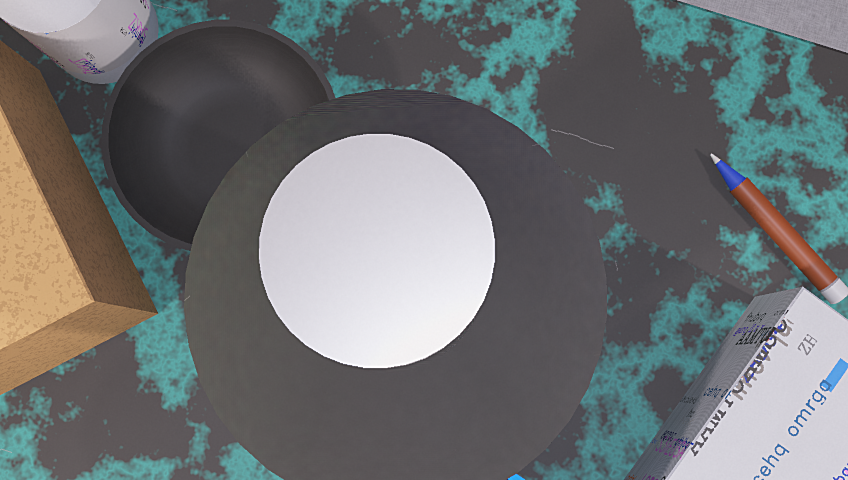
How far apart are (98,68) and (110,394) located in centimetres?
14.4

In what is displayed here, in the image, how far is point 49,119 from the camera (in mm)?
417

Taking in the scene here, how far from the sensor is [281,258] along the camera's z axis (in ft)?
0.402

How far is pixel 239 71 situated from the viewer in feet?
1.440

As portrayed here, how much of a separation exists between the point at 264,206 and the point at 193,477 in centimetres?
28.8

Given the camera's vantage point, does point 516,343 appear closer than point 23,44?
Yes

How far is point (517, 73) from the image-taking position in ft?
1.464

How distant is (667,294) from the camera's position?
0.433m

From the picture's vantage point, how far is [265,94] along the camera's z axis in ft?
1.445

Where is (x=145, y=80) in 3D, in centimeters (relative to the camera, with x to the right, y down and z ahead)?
(-12.3, -7.1, 42.7)

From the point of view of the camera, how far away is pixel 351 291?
0.400 ft

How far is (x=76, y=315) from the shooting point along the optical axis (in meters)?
0.355

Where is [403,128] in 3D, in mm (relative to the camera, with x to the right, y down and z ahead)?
(-4, -20, 174)

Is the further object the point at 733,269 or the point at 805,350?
the point at 733,269

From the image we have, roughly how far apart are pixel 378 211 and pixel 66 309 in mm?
257

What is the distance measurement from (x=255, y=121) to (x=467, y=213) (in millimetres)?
331

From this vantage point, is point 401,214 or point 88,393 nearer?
point 401,214
